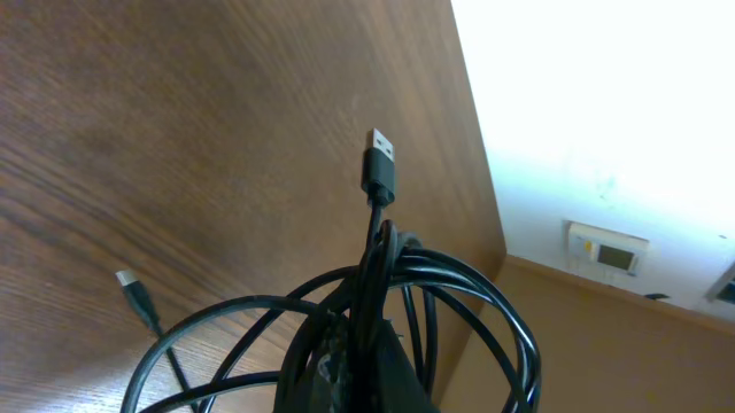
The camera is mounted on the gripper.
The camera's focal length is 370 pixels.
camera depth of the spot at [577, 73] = 43.3 cm
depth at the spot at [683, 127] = 42.3 cm
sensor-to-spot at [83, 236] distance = 20.0 cm
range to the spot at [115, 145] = 20.2 cm
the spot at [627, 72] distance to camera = 40.2 cm
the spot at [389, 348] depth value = 7.6 cm
